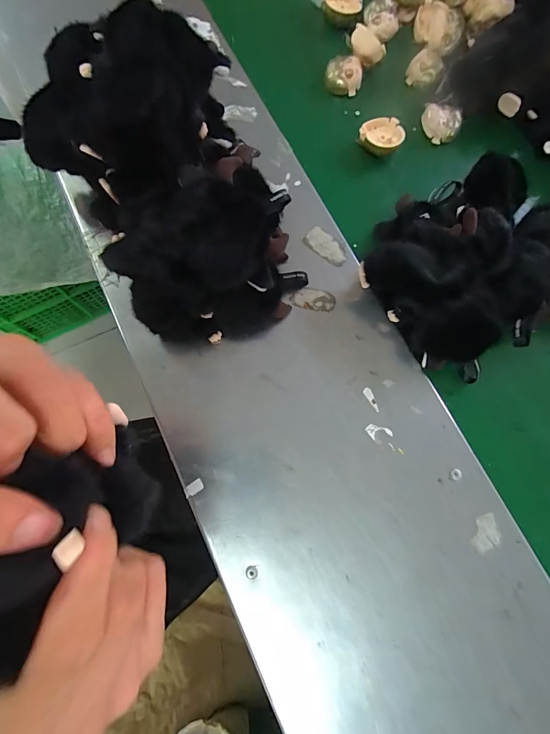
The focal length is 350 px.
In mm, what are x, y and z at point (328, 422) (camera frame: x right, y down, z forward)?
(48, 49, 312)

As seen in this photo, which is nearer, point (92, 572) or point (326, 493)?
point (92, 572)

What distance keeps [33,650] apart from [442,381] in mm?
349

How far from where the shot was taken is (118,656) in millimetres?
135

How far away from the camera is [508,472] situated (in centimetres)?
34.1

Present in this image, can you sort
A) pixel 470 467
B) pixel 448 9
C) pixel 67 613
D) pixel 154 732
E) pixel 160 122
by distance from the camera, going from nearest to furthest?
pixel 67 613
pixel 160 122
pixel 470 467
pixel 448 9
pixel 154 732

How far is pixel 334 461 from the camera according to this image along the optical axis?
0.304 meters

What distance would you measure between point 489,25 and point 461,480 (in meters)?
0.551

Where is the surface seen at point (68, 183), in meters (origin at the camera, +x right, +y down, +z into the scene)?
(-0.213, -0.189, 0.364)

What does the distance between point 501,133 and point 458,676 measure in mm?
557

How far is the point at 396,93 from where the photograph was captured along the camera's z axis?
0.454 metres

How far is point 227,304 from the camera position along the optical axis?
0.984 ft

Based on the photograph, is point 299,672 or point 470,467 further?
point 470,467

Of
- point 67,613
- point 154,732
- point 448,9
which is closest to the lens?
point 67,613

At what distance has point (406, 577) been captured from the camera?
0.278m

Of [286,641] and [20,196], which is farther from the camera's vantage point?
[20,196]

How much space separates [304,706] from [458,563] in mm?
158

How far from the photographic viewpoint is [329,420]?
1.026ft

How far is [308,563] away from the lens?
11.22 inches

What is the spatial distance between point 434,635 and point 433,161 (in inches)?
19.68

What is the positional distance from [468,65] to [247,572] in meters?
0.591

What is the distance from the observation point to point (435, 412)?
0.322m

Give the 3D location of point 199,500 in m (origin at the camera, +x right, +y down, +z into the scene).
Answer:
(-0.063, 0.111, 0.294)
